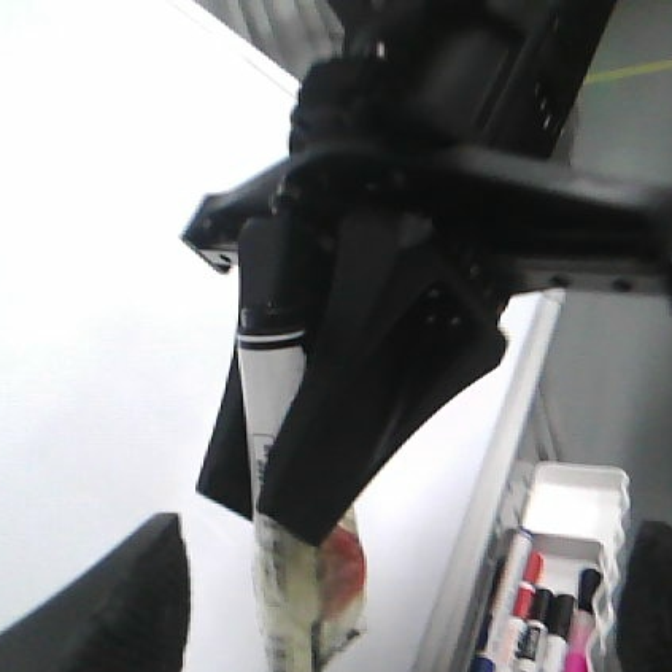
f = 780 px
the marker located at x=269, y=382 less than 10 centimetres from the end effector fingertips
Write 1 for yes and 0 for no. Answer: 1
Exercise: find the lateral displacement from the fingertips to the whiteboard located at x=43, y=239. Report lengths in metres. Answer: Left: 0.182 metres.
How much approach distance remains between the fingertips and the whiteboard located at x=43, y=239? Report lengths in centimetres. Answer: 30.3 centimetres.
